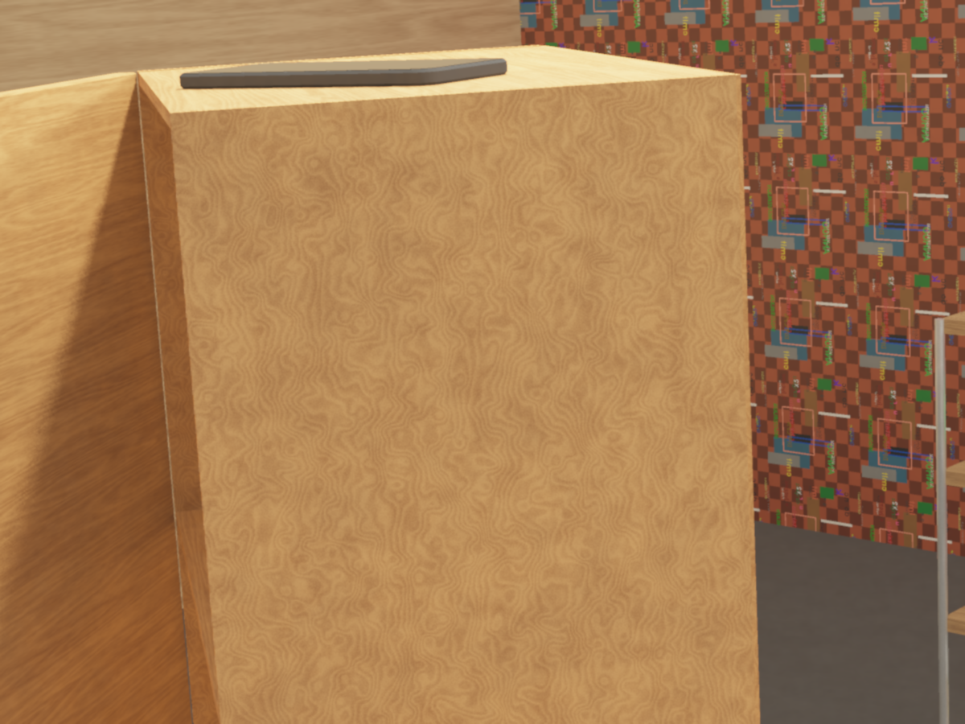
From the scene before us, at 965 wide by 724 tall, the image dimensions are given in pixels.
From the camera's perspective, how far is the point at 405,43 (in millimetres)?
4661

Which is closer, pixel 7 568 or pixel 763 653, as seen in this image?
pixel 7 568

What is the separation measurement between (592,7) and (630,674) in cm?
393.6

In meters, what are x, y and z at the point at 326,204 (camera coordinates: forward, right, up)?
(0.908, -0.069, 0.069)

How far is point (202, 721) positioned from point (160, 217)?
0.331 meters

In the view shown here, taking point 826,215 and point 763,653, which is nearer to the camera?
point 763,653

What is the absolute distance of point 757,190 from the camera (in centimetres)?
457.0

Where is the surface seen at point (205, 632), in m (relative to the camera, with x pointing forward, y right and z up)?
(1.079, -0.144, -0.141)

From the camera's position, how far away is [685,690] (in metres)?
0.984

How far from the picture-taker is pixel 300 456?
0.926 m

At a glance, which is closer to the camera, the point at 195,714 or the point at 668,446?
the point at 668,446

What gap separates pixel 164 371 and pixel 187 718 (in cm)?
23.0

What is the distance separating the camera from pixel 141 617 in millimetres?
1276

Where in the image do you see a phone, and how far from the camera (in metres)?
(345, 74), 1.002 metres

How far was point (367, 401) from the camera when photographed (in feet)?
3.043

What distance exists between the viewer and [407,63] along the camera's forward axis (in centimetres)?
103.8

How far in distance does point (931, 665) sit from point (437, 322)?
299.5 centimetres

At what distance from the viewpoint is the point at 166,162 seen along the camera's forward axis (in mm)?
1281
